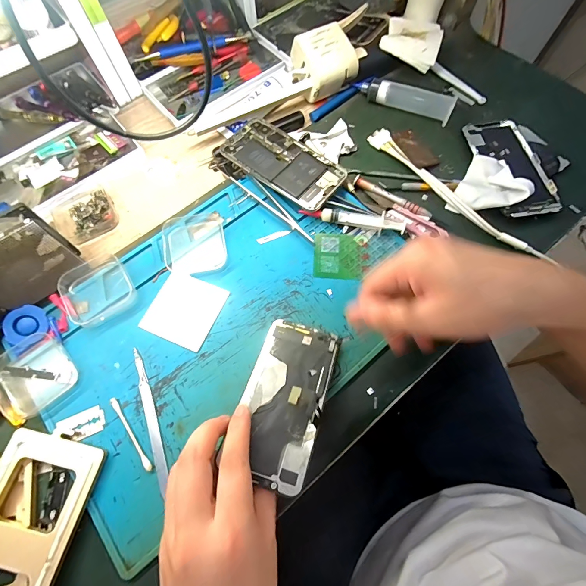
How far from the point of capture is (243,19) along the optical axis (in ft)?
1.475

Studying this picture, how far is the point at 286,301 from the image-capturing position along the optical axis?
318 millimetres

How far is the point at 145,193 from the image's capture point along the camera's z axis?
1.240 feet

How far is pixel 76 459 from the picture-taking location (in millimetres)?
257

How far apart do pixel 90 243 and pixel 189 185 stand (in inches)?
5.16

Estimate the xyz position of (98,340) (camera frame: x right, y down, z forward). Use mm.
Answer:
(-192, 47, 303)

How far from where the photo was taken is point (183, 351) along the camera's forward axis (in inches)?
11.74

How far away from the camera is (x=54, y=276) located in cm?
30.6

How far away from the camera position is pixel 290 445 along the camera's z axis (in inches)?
9.22

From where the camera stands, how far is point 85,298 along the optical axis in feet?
1.034

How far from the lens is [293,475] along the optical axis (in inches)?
8.74

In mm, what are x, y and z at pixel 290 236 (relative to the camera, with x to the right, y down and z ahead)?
(-3, -62, 345)

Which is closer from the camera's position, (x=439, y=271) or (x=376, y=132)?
(x=439, y=271)

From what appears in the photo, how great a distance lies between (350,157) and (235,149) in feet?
0.456

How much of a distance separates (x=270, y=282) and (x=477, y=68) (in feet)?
1.384

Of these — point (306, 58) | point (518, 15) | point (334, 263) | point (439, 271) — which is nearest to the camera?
point (439, 271)

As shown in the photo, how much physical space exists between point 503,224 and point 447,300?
195mm

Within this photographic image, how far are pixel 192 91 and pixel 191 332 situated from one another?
343mm

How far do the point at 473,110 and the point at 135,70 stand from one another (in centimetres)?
45.0

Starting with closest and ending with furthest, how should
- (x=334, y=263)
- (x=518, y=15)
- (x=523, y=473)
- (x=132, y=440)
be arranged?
(x=132, y=440)
(x=334, y=263)
(x=523, y=473)
(x=518, y=15)

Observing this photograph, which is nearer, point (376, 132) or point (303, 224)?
point (303, 224)

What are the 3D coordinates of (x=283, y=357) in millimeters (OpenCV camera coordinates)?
(-8, 58, 281)

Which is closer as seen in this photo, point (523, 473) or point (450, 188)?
point (450, 188)
